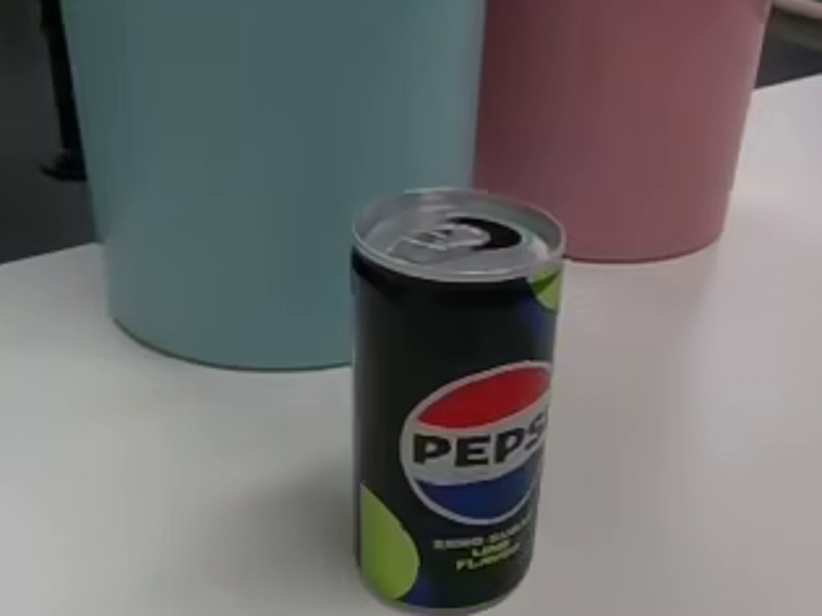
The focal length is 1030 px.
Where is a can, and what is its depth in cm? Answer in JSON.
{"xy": [452, 319], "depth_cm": 23.4}
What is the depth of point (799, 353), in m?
0.427
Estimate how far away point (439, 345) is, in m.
0.237
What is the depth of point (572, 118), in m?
0.456
